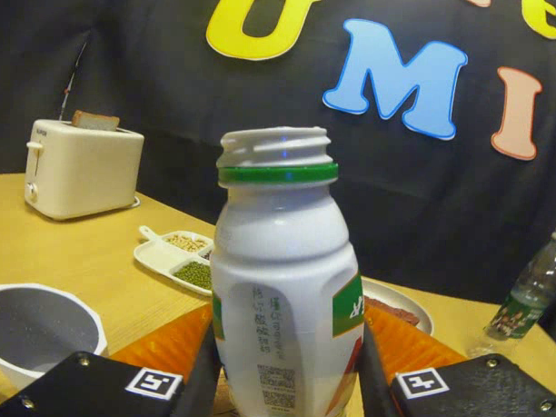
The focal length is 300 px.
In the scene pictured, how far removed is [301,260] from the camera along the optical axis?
9.1 cm

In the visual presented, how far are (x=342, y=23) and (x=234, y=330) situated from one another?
2.663ft

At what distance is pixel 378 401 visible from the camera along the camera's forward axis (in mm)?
72

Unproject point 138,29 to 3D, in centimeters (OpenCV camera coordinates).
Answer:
(-49.6, -68.7, 76.3)

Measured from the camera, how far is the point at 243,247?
9.3 centimetres

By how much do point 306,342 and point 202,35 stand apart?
0.920 metres

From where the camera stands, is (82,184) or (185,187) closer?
(82,184)

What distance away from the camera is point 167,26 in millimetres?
740

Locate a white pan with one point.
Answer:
(31, 330)

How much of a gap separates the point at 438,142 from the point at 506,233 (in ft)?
1.118

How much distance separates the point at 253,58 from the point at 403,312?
0.740m

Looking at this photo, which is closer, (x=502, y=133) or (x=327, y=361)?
(x=327, y=361)

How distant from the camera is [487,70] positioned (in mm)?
549

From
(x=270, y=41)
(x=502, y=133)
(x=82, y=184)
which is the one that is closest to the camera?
(x=82, y=184)

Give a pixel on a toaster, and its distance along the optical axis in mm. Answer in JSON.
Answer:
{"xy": [82, 167], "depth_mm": 433}

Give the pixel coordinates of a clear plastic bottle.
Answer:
(533, 288)

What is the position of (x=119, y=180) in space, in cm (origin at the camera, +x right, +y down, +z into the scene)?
(-32.7, -6.0, 55.1)

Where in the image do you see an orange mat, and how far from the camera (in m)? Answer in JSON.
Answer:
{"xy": [168, 346], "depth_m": 0.100}

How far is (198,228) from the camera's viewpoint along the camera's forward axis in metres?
0.568

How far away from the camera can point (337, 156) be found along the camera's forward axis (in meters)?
0.686

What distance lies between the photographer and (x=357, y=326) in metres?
0.104
